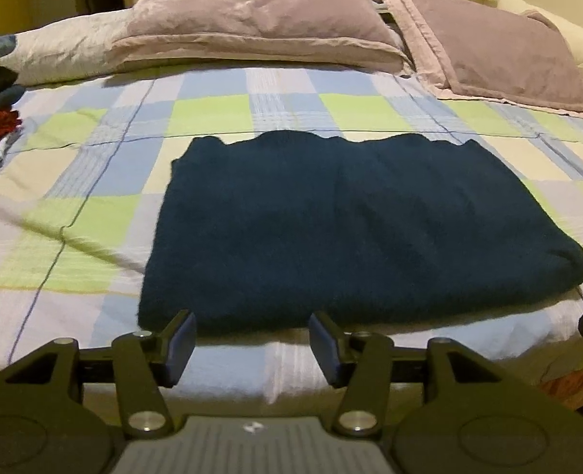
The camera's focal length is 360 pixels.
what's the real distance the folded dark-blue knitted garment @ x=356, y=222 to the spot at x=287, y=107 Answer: 15.4 inches
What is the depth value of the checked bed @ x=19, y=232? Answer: 13.1 inches
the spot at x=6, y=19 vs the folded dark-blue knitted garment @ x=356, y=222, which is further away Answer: the spot at x=6, y=19
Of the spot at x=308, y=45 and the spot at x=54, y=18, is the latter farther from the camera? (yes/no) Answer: yes
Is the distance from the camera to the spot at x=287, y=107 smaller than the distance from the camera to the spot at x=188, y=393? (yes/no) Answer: no
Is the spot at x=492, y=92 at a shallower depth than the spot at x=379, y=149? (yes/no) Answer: no
